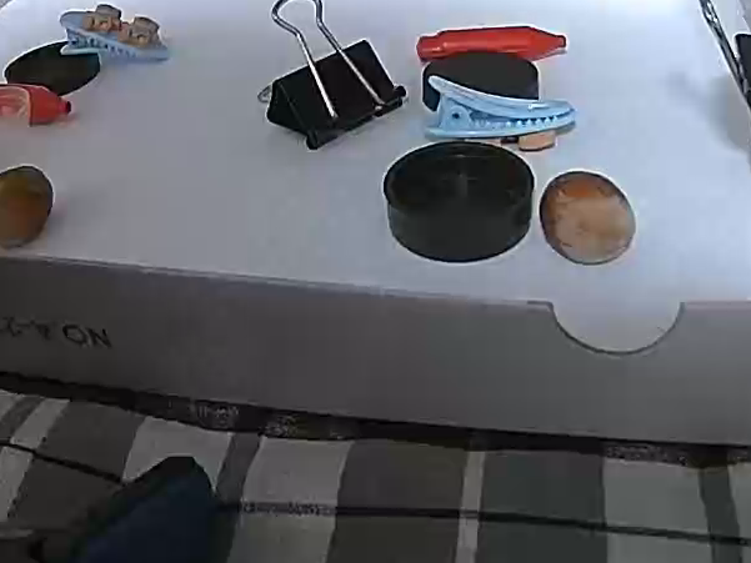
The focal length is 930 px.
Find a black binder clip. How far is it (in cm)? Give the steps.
Position in the image: (336, 91)
Edge pixels: (273, 122), (345, 46)
Size in the image = √((345 - 273)² + (122 - 46)²) = 105 px
Physical size ≈ 3.0 cm
Depth = focal length × physical size / size in the image = 930 × 3.0 / 105 = 26.6 cm
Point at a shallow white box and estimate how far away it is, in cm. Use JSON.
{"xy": [294, 311], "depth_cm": 15.5}
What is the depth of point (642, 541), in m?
0.152
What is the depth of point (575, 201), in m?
0.202
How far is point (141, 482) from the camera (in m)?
0.115
